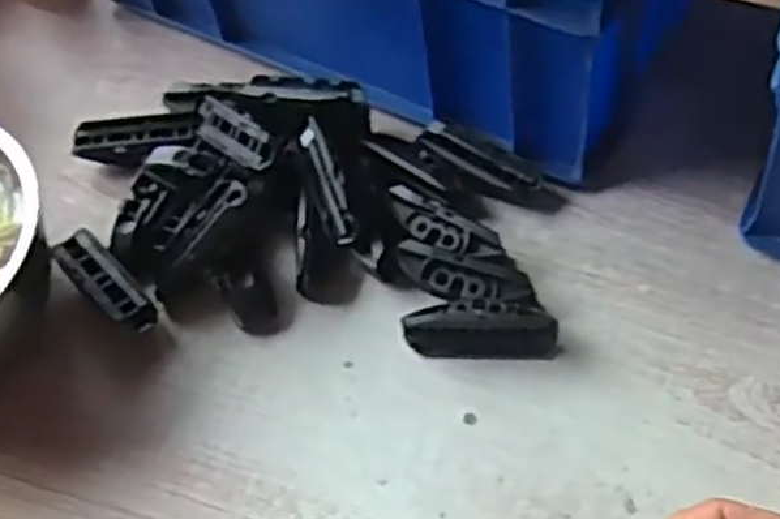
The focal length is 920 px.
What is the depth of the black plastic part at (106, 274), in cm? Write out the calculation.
Opposite edges: (63, 240), (148, 329)
True size: about 6.1 cm
Size in the image = sqrt((148 - 63)^2 + (329 - 240)^2) = 123 px
Depth = focal length * true size / size in the image = 920 * 6.1 / 123 = 45.6 cm
